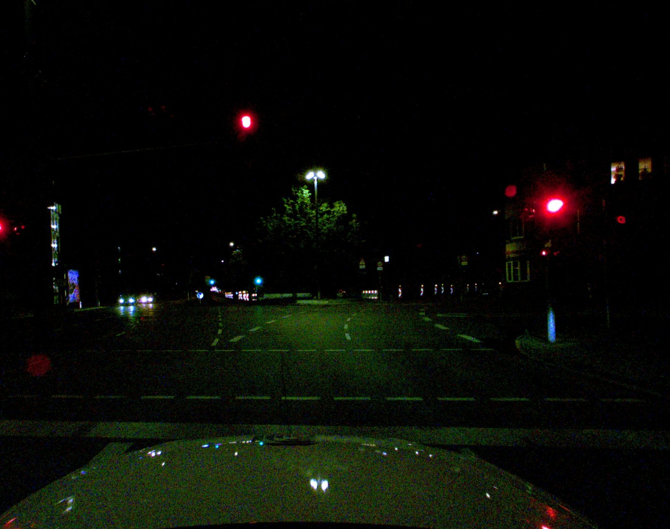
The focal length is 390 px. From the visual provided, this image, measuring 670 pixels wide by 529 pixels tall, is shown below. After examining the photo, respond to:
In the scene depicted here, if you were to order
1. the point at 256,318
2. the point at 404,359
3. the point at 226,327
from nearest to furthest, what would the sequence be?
the point at 404,359, the point at 226,327, the point at 256,318

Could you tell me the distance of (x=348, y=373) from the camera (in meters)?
6.91

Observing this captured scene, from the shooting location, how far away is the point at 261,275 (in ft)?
183

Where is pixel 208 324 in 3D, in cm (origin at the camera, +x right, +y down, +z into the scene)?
(-566, 263, 1652)

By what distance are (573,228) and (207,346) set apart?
30.6 feet

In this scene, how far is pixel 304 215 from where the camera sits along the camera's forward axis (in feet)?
140

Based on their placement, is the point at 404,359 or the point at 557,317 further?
the point at 557,317

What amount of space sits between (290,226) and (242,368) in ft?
112

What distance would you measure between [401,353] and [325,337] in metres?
3.26

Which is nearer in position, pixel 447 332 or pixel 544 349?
pixel 544 349

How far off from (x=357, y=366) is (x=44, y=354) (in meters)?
7.60

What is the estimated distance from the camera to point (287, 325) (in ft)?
52.1

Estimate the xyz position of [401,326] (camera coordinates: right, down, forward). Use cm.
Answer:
(234, 225, 1478)

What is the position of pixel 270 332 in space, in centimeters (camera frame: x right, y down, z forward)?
(-233, 233, 1328)

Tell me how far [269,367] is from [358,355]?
2.24 m

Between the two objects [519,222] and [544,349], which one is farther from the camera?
[519,222]

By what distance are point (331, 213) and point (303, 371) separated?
127 feet

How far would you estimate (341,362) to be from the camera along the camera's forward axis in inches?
315

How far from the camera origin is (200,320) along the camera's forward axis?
19.2 metres

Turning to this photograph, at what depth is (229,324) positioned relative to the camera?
1667 cm

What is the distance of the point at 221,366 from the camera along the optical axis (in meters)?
7.33

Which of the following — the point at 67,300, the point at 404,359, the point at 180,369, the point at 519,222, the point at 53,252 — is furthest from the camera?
the point at 53,252

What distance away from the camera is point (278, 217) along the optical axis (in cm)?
4198
